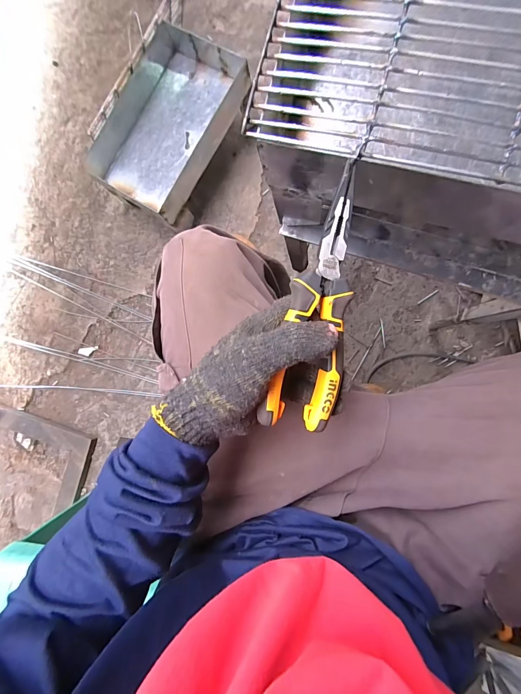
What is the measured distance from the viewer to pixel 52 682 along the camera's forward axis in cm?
19.4

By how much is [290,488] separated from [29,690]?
238 millimetres

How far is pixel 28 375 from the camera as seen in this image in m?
0.917

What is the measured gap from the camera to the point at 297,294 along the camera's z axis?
24.3 centimetres

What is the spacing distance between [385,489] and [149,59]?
0.969 metres

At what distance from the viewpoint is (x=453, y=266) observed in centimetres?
38.9

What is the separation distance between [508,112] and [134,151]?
793mm

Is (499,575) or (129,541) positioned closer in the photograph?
(129,541)

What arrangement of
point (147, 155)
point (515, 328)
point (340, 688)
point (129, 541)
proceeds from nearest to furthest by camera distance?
point (340, 688), point (129, 541), point (515, 328), point (147, 155)

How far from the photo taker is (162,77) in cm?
77.0

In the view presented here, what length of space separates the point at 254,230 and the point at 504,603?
788 millimetres

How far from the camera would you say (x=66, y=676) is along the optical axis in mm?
205

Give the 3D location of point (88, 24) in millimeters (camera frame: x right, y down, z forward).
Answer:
(-486, -915, 913)

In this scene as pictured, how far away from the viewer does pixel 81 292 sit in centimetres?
90.0

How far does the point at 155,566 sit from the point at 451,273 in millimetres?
433

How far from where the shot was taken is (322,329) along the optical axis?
0.748ft

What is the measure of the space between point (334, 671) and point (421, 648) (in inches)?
8.48

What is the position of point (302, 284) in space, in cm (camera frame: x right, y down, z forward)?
(3.1, -4.6, 24.0)

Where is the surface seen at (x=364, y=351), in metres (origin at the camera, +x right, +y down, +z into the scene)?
(0.253, 0.011, 0.782)

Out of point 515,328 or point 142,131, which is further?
point 142,131

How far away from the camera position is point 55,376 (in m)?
0.905

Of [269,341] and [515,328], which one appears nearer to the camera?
[269,341]

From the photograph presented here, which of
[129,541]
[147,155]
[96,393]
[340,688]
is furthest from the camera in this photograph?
[96,393]
